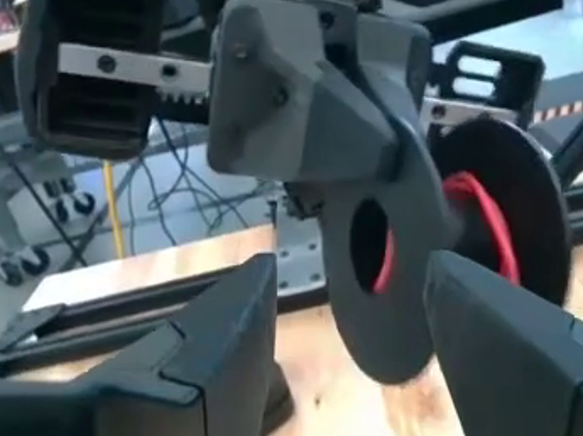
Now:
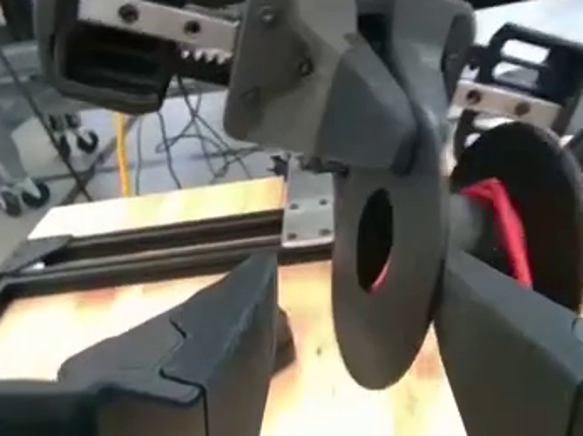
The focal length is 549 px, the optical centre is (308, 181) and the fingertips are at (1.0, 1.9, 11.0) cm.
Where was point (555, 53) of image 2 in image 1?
[506, 65]
